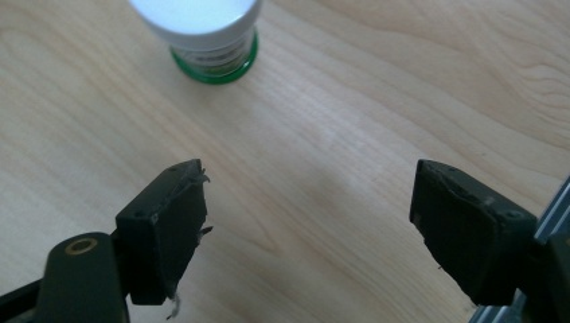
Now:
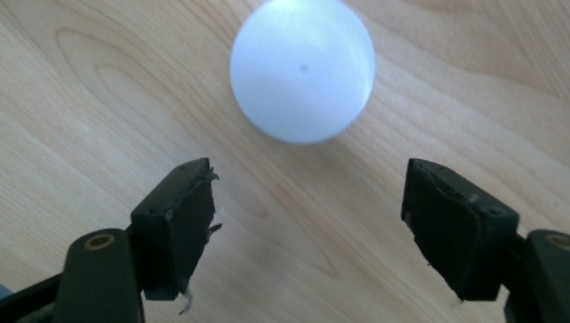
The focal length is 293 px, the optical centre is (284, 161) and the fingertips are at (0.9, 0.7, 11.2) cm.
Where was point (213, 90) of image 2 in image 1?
[130, 52]
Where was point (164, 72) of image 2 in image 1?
[74, 32]
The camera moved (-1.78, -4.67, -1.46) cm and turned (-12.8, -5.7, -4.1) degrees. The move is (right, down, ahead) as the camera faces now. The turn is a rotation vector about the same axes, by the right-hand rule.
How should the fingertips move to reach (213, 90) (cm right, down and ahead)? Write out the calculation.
In image 1: (130, 52)
Lens distortion: small
With the camera's turn undone = (130, 52) rotated by (12.8, 5.7, 4.1) degrees = (161, -34)
Parallax in y = -34 - 90 = -124 px
Pixels from centre = -34 - 161 = -195 px
Depth = (focal length * move down - pixels from centre * move ahead) / parallax = (293 * (-4.67) - (-195) * (-1.46)) / (-124) = (-1368.31 - 284.7) / (-124) = -1653.01 / (-124) = 13.3 cm
Right of the camera = (x - centre x) * depth / focal length = (213 - 284) * 13.3 / 293 = -3.2 cm
Down from the camera = (y - centre y) * depth / focal length = (90 - 161) * 13.3 / 293 = -3.2 cm
Offset = (right, down, depth) - fingertips = (-3.2, -3.2, 13.3) - (0.9, 0.7, 11.2) = (-4.1, -3.9, 2.1) cm
Between the fingers? no
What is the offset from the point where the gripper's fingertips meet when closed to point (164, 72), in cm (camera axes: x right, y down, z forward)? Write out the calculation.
In image 1: (74, 32)
Lens distortion: small
With the camera's turn undone = (74, 32) rotated by (12.8, 5.7, 4.1) degrees = (103, -59)
Parallax in y = -59 - 72 = -131 px
Pixels from centre = -59 - 161 = -220 px
Depth = (focal length * move down - pixels from centre * move ahead) / parallax = (293 * (-4.67) - (-220) * (-1.46)) / (-131) = (-1368.31 - 321.2) / (-131) = -1689.51 / (-131) = 12.9 cm
Right of the camera = (x - centre x) * depth / focal length = (164 - 284) * 12.9 / 293 = -5.3 cm
Down from the camera = (y - centre y) * depth / focal length = (72 - 161) * 12.9 / 293 = -3.9 cm
Offset = (right, down, depth) - fingertips = (-5.3, -3.9, 12.9) - (0.9, 0.7, 11.2) = (-6.2, -4.6, 1.7) cm
Between the fingers? no
